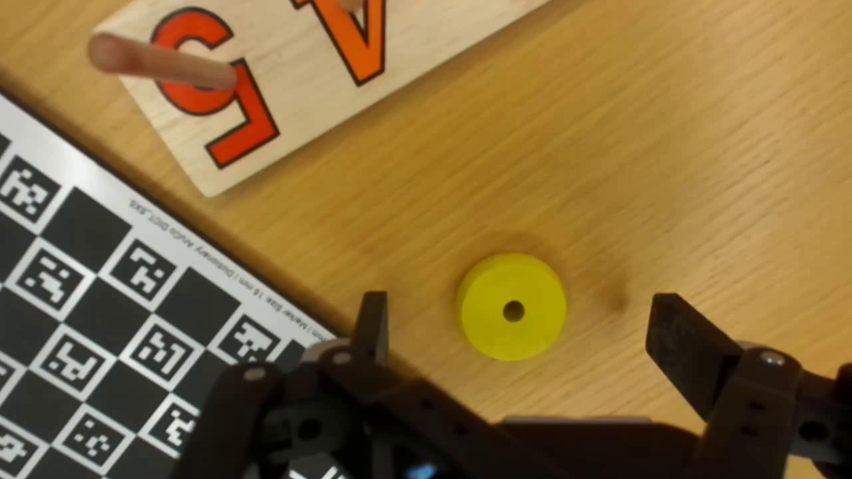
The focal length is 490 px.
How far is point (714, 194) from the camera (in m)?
0.160
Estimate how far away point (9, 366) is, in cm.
15.8
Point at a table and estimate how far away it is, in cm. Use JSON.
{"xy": [665, 166], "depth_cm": 15.6}
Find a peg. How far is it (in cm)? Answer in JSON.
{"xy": [159, 64], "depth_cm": 9.6}
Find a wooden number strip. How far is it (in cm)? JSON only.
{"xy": [299, 86], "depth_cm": 13.6}
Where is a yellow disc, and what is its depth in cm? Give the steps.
Location: (512, 342)
Endpoints: (456, 307), (566, 307)
Span in pixels = 566 − 456 = 110 px
Real span ≈ 3.6 cm
Distance from the camera = focal length × real span / span in pixels = 490 × 3.6 / 110 = 16.0 cm
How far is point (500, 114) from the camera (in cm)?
15.0
